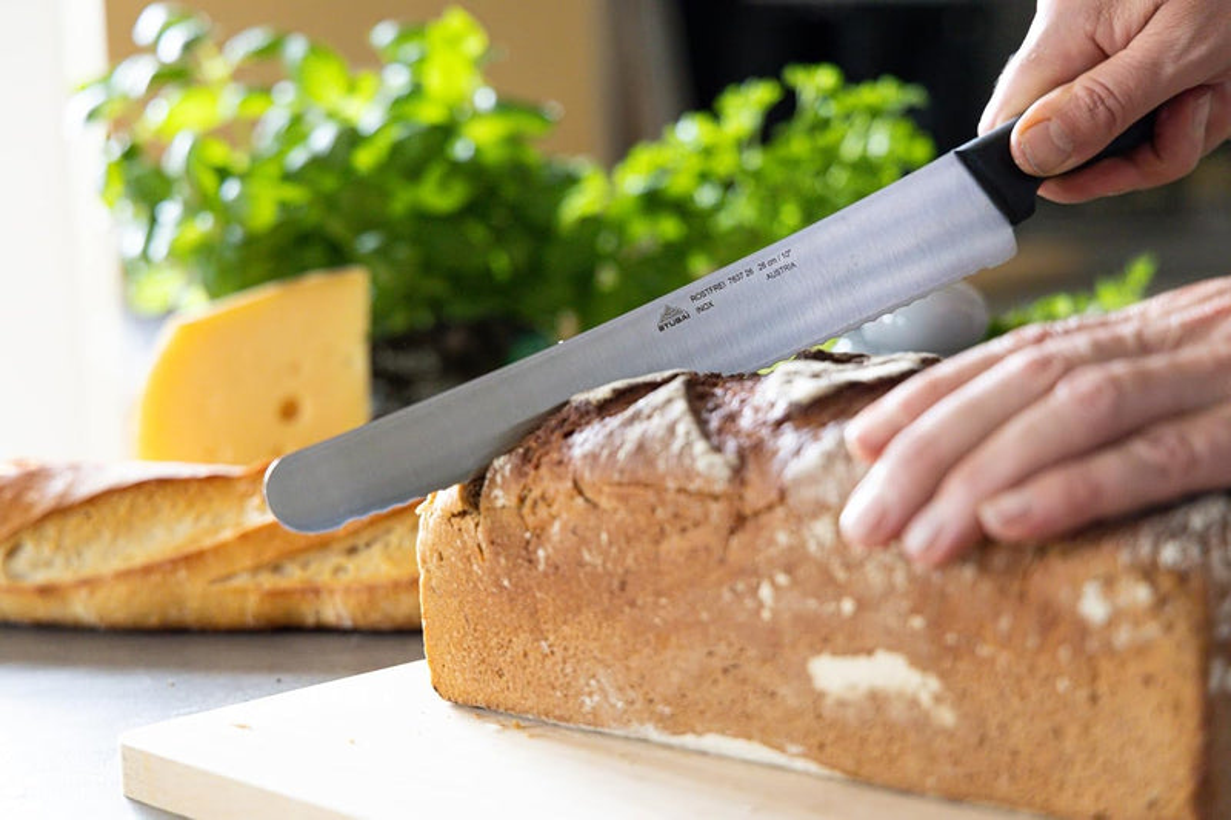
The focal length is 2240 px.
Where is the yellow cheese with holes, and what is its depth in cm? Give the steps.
Location: (260, 371)
Edges: (137, 436), (368, 316)
Span in pixels = √((368 − 137)² + (436 − 316)²) = 260 px
Real span ≈ 12.4 cm
Depth = focal length × real span / span in pixels = 2240 × 12.4 / 260 = 106.8 cm
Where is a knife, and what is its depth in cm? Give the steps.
Location: (690, 333)
Edges: (271, 505), (1151, 130)
Span in pixels = √((1151 − 271)² + (505 − 130)²) = 957 px
Real span ≈ 29.8 cm
Depth = focal length × real span / span in pixels = 2240 × 29.8 / 957 = 69.8 cm
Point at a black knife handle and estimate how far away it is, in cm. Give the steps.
Location: (1017, 180)
Edges: (974, 177), (1153, 136)
Span in pixels = √((1153 − 974)² + (177 − 136)²) = 184 px
Real span ≈ 5.7 cm
Depth = focal length × real span / span in pixels = 2240 × 5.7 / 184 = 69.4 cm
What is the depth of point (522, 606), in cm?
69.7
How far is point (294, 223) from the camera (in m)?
1.142
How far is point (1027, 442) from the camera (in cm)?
57.3
